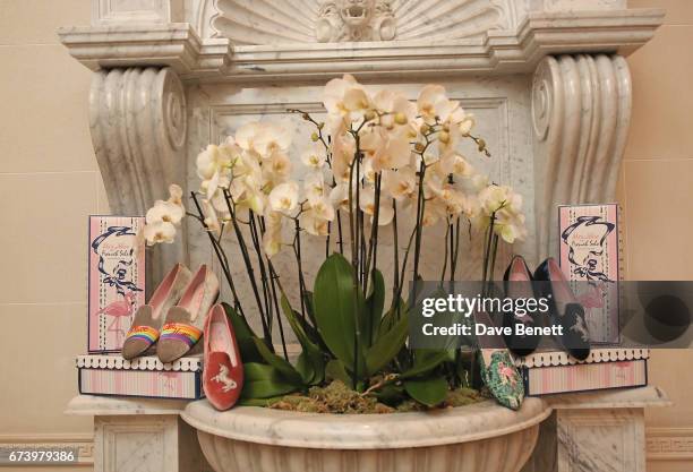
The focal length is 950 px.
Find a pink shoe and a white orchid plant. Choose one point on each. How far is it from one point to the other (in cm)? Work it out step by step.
Pink shoe: at (221, 361), depth ≈ 211.7 cm
White orchid plant: at (350, 214), depth ≈ 204.0 cm
Gap across the image ≈ 43.5 cm
Depth gap = 211.7 − 204.0 = 7.7 cm
Straight-line distance = √(gap across the image² + depth gap²) = √(43.5² + 7.7²) = 44.2 cm
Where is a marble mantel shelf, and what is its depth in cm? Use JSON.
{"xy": [362, 54], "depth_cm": 253.2}
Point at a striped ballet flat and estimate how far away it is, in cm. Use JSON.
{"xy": [155, 312], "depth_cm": 232.0}
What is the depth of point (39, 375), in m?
2.736
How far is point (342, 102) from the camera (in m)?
1.973
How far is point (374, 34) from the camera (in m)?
2.644
